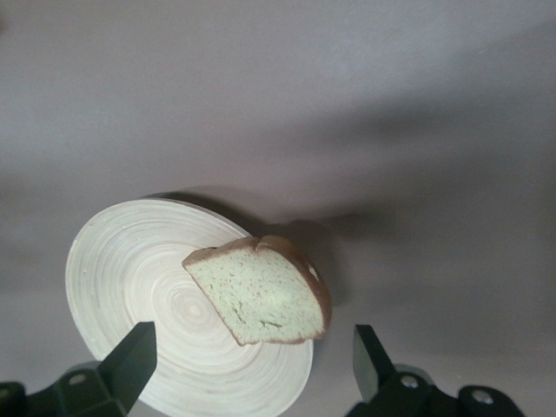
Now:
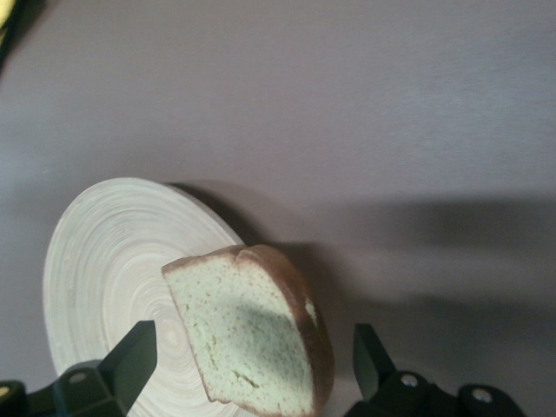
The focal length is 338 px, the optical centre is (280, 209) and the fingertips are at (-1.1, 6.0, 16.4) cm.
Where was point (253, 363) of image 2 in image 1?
[276, 312]
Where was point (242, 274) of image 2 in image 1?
[261, 258]
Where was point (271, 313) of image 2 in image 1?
[287, 279]
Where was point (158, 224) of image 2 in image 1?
[169, 229]
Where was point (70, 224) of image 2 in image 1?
[84, 243]
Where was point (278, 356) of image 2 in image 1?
[295, 304]
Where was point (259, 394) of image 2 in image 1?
[283, 330]
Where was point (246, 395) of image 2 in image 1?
[272, 334]
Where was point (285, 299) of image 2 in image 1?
[296, 269]
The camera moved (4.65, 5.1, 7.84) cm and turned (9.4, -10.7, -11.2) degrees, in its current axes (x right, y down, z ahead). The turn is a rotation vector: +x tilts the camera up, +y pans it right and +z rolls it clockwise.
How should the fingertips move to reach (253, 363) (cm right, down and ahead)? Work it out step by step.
Match in image 1: (276, 312)
Lens distortion: small
Corrected for the turn = (276, 312) rotated by (-9.4, 10.7, 11.2) degrees = (314, 381)
Shift in x = 314 - 253 = 61 px
Pixels from centre = 314 - 280 = 34 px
Depth = (focal length * move right - pixels from centre * move ahead) / shift = (338 * 4.65 - 34 * 7.84) / 61 = (1571.7 - 266.56) / 61 = 1305.14 / 61 = 21.4 cm
Right of the camera = (x - centre x) * depth / focal length = (253 - 280) * 21.4 / 338 = -1.7 cm
Down from the camera = (y - centre y) * depth / focal length = (363 - 209) * 21.4 / 338 = 9.8 cm
Offset = (right, down, depth) - fingertips = (-1.7, 9.8, 21.4) - (-1.1, 6.0, 16.4) = (-0.6, 3.8, 5.0) cm
Would the fingertips close on that exact spot? no
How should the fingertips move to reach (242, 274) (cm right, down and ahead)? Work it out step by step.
Match in image 1: (261, 258)
Lens distortion: small
Corrected for the turn = (261, 258) rotated by (-9.4, 10.7, 11.2) degrees = (309, 318)
Shift in x = 309 - 242 = 67 px
Pixels from centre = 309 - 280 = 29 px
Depth = (focal length * move right - pixels from centre * move ahead) / shift = (338 * 4.65 - 29 * 7.84) / 67 = (1571.7 - 227.36) / 67 = 1344.34 / 67 = 20.1 cm
Right of the camera = (x - centre x) * depth / focal length = (242 - 280) * 20.1 / 338 = -2.3 cm
Down from the camera = (y - centre y) * depth / focal length = (274 - 209) * 20.1 / 338 = 3.9 cm
Offset = (right, down, depth) - fingertips = (-2.3, 3.9, 20.1) - (-1.1, 6.0, 16.4) = (-1.2, -2.1, 3.7) cm
Would the fingertips close on that exact spot? no
